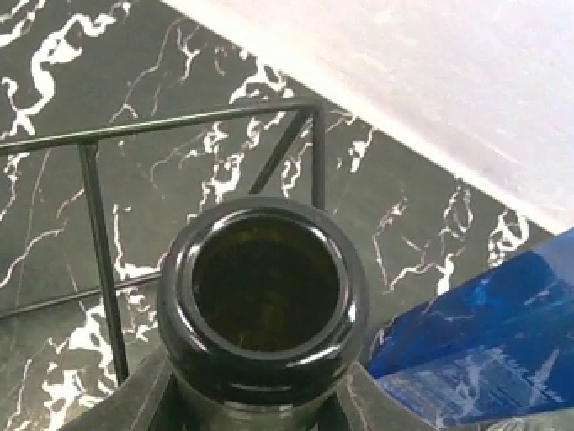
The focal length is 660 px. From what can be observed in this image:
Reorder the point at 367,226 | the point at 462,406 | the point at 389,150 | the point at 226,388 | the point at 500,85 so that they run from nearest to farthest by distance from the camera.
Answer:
the point at 226,388 → the point at 462,406 → the point at 500,85 → the point at 367,226 → the point at 389,150

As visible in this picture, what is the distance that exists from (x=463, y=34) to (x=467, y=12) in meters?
0.02

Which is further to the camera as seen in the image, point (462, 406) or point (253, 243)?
point (462, 406)

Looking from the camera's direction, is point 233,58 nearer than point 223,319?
No

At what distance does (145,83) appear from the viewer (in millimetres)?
461

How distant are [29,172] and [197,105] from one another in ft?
0.41

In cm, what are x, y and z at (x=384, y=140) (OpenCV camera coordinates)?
(7.3, -5.5, 50.6)

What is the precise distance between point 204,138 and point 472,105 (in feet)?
0.61

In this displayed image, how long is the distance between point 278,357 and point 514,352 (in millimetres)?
237

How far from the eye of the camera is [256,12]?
0.48 meters

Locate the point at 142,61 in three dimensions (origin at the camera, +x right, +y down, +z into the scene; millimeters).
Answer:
(-101, -107, 466)

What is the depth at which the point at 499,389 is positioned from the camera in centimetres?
33.3

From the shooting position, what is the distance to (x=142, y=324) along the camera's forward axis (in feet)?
1.31

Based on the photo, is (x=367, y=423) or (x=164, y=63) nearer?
(x=367, y=423)

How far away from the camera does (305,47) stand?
0.49 meters

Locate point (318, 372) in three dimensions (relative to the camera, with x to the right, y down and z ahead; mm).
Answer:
(5, 23, 94)

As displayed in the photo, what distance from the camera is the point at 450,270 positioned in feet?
1.58

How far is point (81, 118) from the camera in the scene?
43.6 cm

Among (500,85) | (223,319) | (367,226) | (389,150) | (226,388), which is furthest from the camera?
(389,150)

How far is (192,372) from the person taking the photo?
95mm

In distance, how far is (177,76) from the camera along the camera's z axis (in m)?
0.47

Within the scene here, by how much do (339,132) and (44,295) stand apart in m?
0.24

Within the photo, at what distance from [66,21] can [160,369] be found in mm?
397
